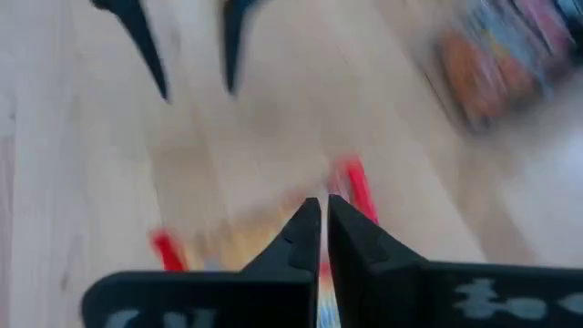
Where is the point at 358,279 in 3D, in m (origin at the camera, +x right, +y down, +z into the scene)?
(0.015, 0.026, 0.066)

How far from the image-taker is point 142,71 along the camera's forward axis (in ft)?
0.900

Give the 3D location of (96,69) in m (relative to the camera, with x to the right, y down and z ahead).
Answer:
(-0.179, -0.085, 0.268)

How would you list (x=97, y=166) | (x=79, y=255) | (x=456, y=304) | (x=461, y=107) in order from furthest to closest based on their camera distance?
(x=461, y=107) > (x=97, y=166) > (x=79, y=255) > (x=456, y=304)

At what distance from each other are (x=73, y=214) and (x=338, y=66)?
0.271 metres

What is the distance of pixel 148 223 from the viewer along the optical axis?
213 millimetres

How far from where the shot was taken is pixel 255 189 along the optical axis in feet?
0.778

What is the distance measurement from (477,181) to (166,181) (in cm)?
27.4

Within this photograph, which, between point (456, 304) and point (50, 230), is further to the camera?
point (50, 230)

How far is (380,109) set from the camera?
294 mm

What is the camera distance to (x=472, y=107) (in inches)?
11.77

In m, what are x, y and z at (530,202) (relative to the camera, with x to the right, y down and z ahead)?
(0.221, 0.037, 0.269)

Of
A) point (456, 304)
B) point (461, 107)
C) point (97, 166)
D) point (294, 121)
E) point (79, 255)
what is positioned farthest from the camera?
point (461, 107)

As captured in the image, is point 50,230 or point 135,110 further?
point 135,110

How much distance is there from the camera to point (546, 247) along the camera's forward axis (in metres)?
0.250

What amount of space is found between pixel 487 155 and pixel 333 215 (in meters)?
0.269

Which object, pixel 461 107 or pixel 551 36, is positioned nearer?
pixel 551 36

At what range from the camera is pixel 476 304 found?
0.118ft

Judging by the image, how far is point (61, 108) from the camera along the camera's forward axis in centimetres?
24.5

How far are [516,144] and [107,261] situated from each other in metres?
0.381

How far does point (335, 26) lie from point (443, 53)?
0.132 meters

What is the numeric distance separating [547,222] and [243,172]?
273 millimetres

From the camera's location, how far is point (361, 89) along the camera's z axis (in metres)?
0.303
